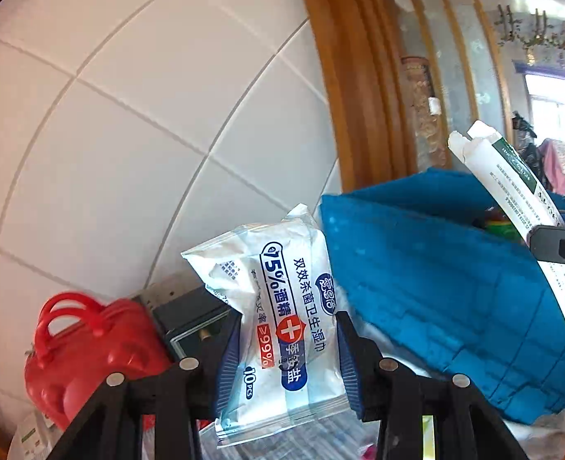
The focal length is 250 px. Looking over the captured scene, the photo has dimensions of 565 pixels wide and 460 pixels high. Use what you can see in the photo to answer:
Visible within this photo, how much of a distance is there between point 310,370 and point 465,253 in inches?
9.68

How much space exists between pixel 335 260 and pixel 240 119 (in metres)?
0.453

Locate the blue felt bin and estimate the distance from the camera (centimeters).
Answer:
(451, 286), 26.5 centimeters

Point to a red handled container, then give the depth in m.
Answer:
(82, 352), 0.261 m

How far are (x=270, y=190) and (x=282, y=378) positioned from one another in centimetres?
67.7

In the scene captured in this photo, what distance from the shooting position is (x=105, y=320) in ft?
1.007

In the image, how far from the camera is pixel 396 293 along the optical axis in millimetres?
370

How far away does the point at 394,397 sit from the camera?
0.187 feet

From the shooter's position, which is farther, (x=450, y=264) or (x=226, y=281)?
(x=450, y=264)

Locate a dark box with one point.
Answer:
(189, 315)

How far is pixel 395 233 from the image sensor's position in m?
0.341

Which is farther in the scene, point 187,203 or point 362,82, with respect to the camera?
point 362,82

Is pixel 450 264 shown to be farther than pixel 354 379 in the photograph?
Yes

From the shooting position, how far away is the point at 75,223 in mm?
423

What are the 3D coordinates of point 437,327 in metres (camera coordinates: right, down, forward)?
(0.227, 0.138, 0.299)

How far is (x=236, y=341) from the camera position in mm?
97

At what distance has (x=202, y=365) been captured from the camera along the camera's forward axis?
73 mm

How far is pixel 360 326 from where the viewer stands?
540mm

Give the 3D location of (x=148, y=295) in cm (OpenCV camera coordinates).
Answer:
(-33.2, 15.6, 54.9)

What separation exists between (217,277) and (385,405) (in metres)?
0.087
